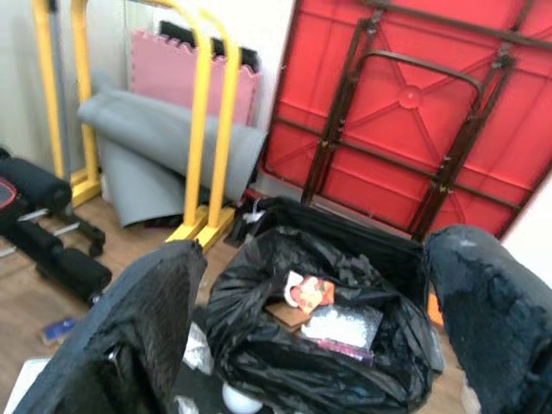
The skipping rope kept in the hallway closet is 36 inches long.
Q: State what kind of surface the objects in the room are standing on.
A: a wood-look floor
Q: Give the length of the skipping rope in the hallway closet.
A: 36 inches
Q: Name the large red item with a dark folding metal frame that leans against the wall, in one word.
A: table
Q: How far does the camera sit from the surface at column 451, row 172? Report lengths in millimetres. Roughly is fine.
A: Approximately 1052 millimeters
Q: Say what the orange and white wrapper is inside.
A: a black plastic bag
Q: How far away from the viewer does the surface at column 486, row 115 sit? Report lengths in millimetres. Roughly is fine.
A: Approximately 962 millimeters
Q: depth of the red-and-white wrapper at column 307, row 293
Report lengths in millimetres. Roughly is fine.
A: Approximately 935 millimeters
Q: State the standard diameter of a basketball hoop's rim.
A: 18 inches (about 46 cm)
